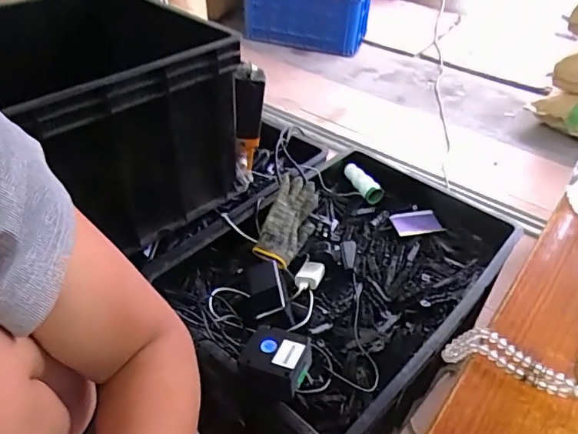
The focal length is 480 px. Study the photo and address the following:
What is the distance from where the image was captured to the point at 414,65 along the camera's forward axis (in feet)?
7.408

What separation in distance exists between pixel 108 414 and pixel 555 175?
167.2 cm

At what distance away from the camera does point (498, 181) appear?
5.507 feet

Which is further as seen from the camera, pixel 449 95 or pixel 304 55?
pixel 304 55

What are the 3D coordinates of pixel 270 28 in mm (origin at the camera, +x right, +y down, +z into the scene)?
(-96, -955, 2461)

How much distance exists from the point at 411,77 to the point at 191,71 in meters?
1.672

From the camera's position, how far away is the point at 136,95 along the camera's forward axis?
26.94 inches

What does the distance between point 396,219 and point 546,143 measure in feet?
3.578

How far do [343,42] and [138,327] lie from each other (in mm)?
2218

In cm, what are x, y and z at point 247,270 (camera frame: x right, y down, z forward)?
(-7.5, 9.7, 87.9)

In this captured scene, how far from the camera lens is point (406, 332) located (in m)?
0.782

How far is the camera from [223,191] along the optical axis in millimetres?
915

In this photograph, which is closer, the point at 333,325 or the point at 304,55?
the point at 333,325

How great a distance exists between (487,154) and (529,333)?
1455 mm

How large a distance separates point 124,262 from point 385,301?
61.2 centimetres

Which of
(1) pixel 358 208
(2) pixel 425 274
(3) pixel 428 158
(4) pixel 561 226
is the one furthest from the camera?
(3) pixel 428 158

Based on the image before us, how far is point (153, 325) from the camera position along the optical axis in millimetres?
311

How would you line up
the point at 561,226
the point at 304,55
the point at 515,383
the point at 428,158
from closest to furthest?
the point at 515,383 < the point at 561,226 < the point at 428,158 < the point at 304,55

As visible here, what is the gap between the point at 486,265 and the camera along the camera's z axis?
2.931 feet

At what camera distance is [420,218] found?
0.996 m

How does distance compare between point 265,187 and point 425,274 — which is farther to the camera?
point 265,187

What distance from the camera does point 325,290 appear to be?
857 mm

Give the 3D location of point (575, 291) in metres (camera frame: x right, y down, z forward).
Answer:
(0.255, 0.066, 0.431)
